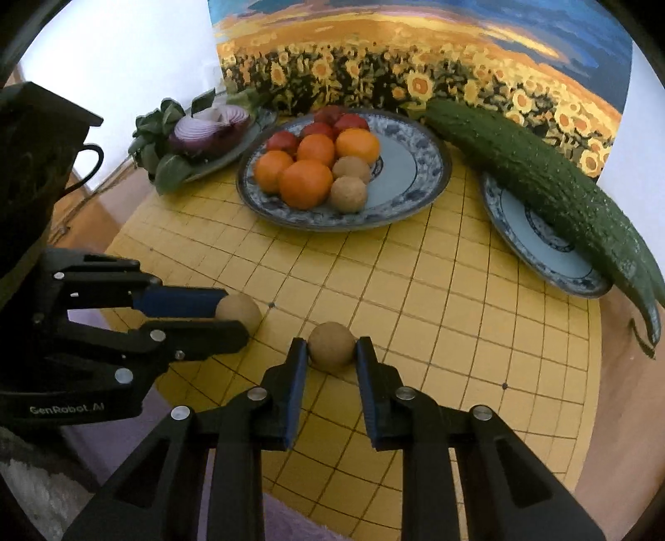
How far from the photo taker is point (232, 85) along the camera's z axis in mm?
271

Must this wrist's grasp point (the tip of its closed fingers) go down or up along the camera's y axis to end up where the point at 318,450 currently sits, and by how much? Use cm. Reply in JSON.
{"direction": "down", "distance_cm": 4.8}

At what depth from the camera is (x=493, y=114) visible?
0.521ft

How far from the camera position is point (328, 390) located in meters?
0.12

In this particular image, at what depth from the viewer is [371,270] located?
0.501ft

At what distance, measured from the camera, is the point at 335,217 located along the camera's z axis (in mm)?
165

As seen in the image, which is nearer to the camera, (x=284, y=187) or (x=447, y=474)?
(x=447, y=474)

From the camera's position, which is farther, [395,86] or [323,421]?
[395,86]

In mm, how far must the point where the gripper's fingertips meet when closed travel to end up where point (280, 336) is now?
32

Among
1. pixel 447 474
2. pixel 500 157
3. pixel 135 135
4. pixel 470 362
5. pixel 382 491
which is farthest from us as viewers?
pixel 135 135

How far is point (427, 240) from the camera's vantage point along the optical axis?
0.522ft

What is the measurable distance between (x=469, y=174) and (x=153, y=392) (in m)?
0.29

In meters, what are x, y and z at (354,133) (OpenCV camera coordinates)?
(0.016, -0.112, 0.174)

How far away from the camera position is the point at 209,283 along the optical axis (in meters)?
0.16

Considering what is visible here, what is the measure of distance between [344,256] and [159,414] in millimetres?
155

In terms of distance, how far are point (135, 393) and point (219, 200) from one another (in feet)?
0.61

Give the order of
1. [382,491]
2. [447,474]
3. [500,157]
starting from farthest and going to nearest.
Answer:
[500,157] > [382,491] > [447,474]

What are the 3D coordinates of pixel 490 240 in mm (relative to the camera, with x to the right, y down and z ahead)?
(110, -27, 154)

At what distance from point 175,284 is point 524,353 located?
23.9cm

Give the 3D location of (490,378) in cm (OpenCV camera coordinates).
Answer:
(8.4, 5.4, 11.1)

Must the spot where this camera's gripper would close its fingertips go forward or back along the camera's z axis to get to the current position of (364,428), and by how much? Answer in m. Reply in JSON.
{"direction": "back", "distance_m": 0.020}

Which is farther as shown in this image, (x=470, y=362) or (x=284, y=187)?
(x=284, y=187)

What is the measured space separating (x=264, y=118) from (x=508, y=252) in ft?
0.99

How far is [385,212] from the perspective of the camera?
0.528 ft

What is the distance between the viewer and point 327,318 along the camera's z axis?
14.1 cm

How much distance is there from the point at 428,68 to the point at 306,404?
0.955 ft

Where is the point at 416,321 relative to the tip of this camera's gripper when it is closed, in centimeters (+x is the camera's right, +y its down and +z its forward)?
(4.4, -1.3, 0.5)
